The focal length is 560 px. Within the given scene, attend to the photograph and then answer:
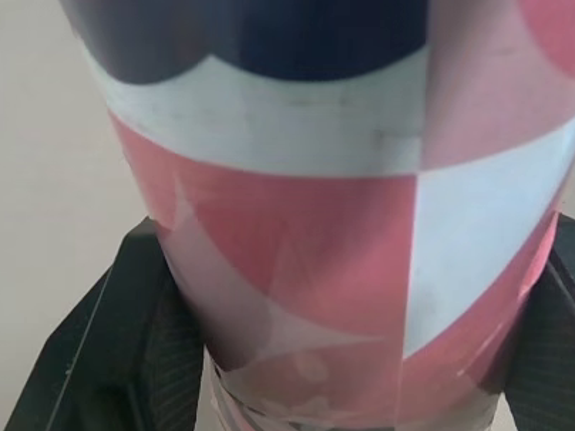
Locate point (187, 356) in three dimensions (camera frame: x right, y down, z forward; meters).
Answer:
(-0.013, 0.018, 0.073)

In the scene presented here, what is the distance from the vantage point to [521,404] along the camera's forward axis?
7.3 centimetres

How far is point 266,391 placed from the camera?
2.72 inches

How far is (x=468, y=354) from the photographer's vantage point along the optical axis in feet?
0.208

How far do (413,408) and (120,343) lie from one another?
3.5cm

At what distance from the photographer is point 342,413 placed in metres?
0.067

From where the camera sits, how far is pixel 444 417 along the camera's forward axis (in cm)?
7.1

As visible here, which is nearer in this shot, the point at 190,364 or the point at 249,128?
the point at 249,128

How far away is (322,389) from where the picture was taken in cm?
6.4

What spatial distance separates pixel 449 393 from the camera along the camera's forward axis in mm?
67

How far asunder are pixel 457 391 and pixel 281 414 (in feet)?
0.072

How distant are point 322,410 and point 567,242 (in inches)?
1.42

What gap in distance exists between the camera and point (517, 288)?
0.202 feet

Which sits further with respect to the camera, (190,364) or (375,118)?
(190,364)

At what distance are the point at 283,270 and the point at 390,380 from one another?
19 mm

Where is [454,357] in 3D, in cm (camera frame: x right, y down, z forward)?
(1.9, 1.6, 6.2)

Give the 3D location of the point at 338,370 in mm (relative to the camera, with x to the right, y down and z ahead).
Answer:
(6, 17, 62)

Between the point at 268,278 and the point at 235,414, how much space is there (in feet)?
0.111

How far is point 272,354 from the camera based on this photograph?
0.207 ft
